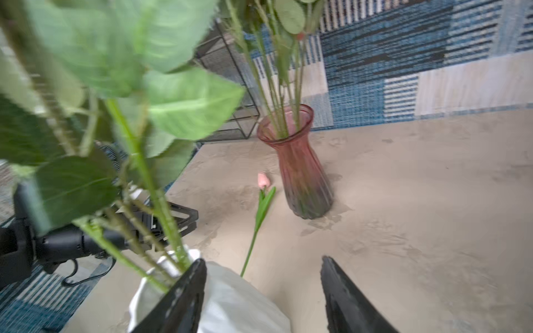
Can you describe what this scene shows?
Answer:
A pink tulip lies on a pale tabletop beside a ribbed, reddish glass vase holding green stems. Large green leaves and a white object are close to the camera, and part of another robot arm is visible on the left. A blue and white woven textile fills the background.
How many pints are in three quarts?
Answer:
There are six pints in three quarts.
Tell me how much farther the gripper must advance to line up with the short pink tulip @ 260,212. Answer in centimetres. Answer in JSON.
Answer:
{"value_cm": 31.5}
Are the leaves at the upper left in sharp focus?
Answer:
No, the leaves at the upper left look blurry.
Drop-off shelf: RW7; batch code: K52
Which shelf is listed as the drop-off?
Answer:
Shelf RW7
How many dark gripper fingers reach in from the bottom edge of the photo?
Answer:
There are two dark gripper fingers at the bottom edge.
Tell me which way, left or right, the TCP should go for the short pink tulip @ 260,212. Answer in JSON.
Answer:
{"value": "left"}
